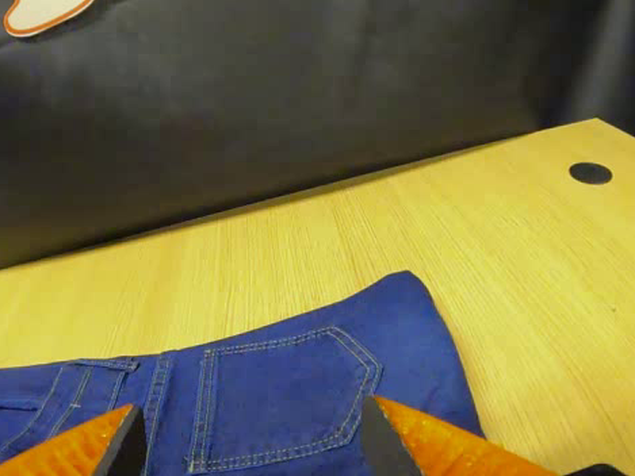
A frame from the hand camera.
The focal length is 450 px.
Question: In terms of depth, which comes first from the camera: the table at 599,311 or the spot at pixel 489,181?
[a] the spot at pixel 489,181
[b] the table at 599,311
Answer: b

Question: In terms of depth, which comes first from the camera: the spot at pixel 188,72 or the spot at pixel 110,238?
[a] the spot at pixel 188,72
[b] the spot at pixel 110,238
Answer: a

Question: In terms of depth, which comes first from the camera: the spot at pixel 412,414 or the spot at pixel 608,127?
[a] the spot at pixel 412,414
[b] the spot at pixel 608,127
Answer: a

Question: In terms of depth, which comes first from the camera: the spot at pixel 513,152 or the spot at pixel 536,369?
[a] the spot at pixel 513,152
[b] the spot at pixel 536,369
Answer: b

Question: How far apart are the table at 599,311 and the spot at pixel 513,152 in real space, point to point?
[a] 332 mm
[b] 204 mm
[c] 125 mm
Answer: a

